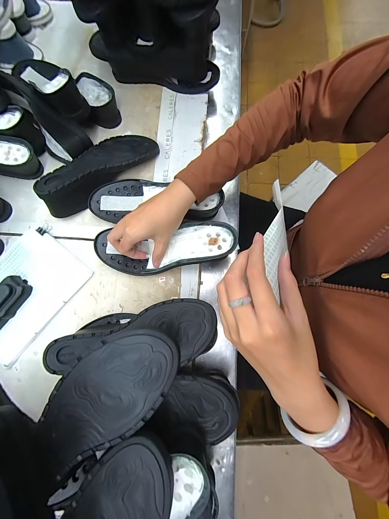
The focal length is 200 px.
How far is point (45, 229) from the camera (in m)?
0.402
